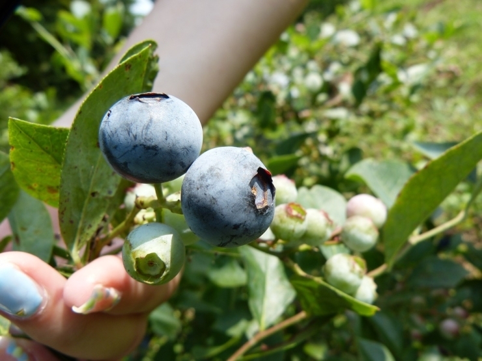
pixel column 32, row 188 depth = 13.9 cm
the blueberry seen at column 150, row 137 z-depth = 10.8 cm
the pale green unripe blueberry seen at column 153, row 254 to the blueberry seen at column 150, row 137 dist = 2.0 cm
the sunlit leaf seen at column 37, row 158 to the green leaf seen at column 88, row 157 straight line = 1.1 cm
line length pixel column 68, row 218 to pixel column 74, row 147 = 1.6 cm
